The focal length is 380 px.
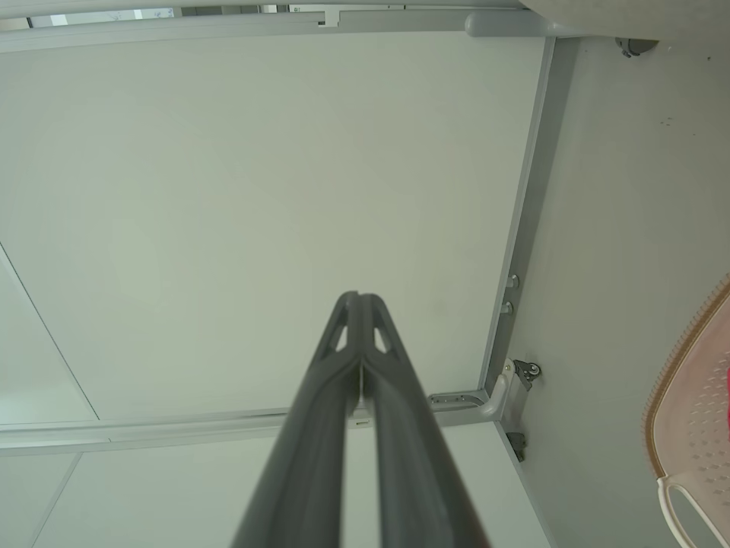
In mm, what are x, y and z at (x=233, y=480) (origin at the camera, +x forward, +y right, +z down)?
(927, -333, 526)

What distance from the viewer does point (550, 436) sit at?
92.2 cm

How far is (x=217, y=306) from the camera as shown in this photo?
0.908m

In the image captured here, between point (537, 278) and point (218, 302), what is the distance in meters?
0.787

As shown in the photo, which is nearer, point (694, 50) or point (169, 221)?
point (694, 50)

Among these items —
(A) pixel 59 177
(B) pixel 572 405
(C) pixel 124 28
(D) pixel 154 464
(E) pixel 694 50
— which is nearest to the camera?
(E) pixel 694 50

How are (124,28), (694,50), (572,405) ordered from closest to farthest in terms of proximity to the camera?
(694,50), (124,28), (572,405)

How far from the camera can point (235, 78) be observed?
2.218 ft

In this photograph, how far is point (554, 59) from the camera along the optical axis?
0.734m

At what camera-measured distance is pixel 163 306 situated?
892 mm

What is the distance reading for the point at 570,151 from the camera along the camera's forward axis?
773 mm

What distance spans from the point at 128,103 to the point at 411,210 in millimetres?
604

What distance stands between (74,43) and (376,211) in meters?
0.643

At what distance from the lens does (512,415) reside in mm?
1069

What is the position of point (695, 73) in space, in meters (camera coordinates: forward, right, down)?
(0.499, 0.446, -0.271)

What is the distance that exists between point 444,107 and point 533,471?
3.112ft

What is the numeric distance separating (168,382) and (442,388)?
79.2 cm

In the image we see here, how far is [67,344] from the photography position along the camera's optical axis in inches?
35.99

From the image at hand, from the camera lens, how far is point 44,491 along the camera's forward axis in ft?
2.896

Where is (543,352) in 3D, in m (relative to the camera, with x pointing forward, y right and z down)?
(0.927, 0.435, 0.193)

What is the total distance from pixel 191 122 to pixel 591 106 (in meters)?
0.759

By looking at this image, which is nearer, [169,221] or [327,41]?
[327,41]
